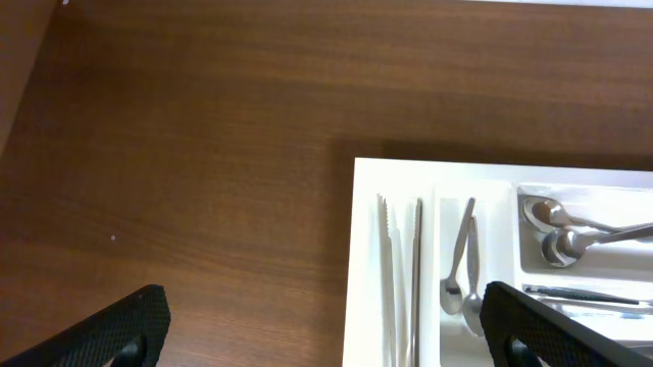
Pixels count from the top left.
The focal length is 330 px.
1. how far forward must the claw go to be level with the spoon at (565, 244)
Roughly 23 centimeters.
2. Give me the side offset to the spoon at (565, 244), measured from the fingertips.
Approximately 27 centimeters to the right.
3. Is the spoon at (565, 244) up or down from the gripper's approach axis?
Shift down.
